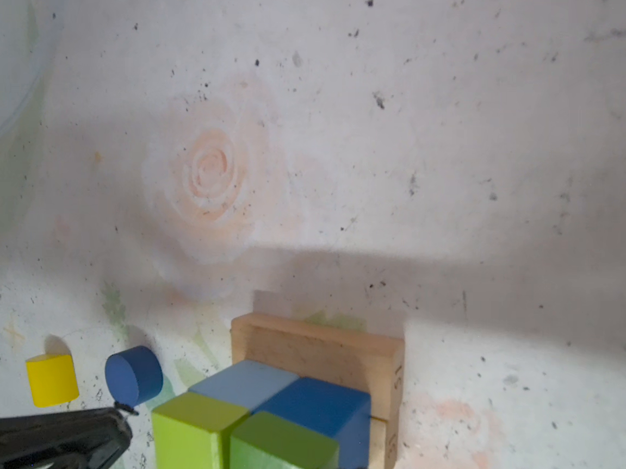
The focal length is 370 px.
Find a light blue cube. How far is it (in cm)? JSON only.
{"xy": [248, 382], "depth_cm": 13.8}
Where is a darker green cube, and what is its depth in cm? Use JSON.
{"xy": [281, 457], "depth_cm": 9.7}
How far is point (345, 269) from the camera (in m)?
0.147
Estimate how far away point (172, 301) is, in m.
0.197
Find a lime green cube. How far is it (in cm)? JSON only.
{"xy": [194, 421], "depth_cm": 11.2}
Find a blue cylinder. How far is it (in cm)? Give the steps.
Location: (132, 371)
Edge pixels: (108, 385), (161, 368)
Apparent size = √((161 - 108)² + (385 - 368)²) = 56 px
Actual size ≈ 3.0 cm
Depth = focal length × actual size / apparent size = 370 × 3.0 / 56 = 19.8 cm
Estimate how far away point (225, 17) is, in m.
0.155
